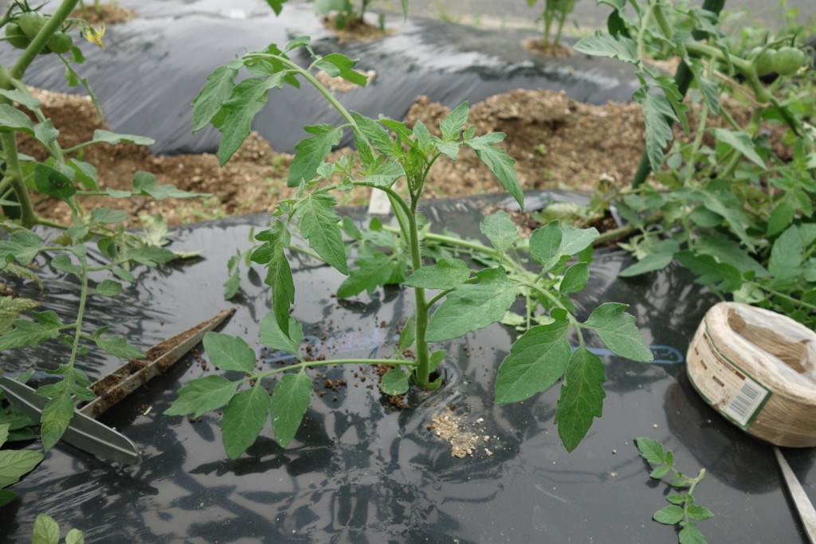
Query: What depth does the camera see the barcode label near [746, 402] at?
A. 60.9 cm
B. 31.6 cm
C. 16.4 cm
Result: A
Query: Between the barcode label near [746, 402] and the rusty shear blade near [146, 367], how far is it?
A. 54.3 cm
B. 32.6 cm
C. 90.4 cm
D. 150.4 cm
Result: A
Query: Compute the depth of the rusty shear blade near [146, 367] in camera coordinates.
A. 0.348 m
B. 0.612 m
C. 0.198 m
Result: B
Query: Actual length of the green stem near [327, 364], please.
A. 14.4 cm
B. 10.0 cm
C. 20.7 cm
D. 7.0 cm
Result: A
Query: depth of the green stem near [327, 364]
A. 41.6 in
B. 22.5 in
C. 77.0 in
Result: B
